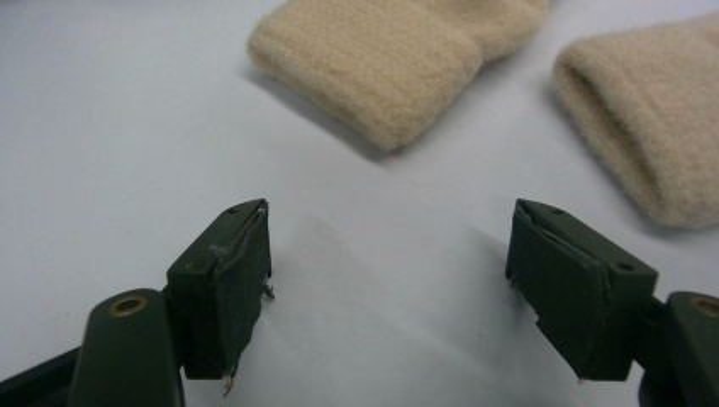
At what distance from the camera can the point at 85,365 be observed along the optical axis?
0.049 meters

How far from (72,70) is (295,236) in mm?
122

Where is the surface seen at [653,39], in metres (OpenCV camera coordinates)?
(0.099, -0.055, 0.123)

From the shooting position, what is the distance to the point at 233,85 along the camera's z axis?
0.146m

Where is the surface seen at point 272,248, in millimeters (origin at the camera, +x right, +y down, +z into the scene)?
(-27, 14, 114)

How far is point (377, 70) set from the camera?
0.391 ft

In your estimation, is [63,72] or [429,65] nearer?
[429,65]

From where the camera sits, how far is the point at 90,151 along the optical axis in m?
0.130

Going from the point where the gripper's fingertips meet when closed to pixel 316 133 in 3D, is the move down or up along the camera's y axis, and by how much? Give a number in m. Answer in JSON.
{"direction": "up", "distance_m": 0.032}

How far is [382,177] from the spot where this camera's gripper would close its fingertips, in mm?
21

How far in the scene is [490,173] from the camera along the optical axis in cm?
12.7

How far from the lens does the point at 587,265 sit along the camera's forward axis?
2.56 inches

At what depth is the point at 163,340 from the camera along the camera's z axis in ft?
0.176

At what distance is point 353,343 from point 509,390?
0.043 m

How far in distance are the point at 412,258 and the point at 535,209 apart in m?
0.040

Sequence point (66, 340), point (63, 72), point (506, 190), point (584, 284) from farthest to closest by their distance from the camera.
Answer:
point (63, 72) > point (506, 190) > point (66, 340) > point (584, 284)

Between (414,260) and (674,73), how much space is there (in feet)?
0.332

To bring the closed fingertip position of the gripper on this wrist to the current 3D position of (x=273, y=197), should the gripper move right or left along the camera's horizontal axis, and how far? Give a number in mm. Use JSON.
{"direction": "left", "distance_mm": 37}

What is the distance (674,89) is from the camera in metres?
0.113

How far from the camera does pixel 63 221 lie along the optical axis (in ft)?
0.384

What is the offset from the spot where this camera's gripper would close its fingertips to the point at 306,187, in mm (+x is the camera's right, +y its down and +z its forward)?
(-27, -12, 12)

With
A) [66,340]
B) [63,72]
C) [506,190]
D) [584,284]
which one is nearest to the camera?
[584,284]

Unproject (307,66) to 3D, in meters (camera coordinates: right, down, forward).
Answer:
(-0.017, -0.045, 0.122)

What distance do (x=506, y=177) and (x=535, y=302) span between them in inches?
2.19

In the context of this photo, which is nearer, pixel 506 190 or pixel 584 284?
pixel 584 284

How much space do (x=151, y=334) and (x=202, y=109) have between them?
10.6 centimetres

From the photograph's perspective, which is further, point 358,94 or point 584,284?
point 358,94
